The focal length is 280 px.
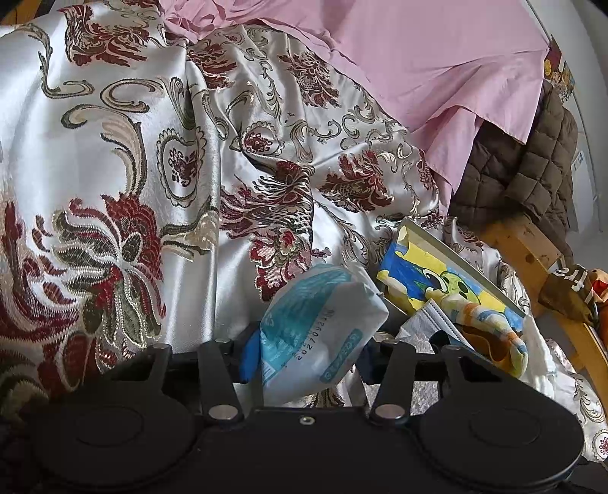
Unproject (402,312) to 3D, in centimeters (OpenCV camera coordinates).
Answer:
(8.8, 4.7, 25.4)

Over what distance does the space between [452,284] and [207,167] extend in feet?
1.35

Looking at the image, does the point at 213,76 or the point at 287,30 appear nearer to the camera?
the point at 213,76

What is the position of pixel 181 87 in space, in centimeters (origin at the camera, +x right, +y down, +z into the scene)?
(-11.5, -15.9, 20.4)

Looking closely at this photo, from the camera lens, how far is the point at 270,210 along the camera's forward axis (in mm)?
234

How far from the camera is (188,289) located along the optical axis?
0.12 metres

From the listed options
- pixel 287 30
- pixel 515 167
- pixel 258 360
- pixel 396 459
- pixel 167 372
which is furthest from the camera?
pixel 515 167

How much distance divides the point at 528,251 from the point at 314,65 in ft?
2.30

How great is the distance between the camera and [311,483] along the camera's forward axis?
1.59 inches

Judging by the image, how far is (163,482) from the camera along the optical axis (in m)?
0.04

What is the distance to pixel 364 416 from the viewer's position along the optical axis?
0.06 meters

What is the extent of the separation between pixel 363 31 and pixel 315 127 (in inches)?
21.92

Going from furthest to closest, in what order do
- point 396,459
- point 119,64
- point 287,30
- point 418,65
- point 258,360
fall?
point 418,65 → point 287,30 → point 119,64 → point 258,360 → point 396,459

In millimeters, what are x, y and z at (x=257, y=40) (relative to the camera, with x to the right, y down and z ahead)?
(-103, -454, 444)

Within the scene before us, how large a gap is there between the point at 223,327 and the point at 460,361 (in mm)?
103

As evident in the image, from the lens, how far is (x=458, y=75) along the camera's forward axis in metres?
0.74

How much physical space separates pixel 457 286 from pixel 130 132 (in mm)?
478

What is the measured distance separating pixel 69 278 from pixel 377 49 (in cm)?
98.5

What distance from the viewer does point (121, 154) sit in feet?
0.36

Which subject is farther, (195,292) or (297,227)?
(297,227)

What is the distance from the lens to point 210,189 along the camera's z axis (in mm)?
165

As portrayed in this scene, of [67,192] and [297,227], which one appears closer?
[67,192]

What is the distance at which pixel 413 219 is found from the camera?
1.782ft
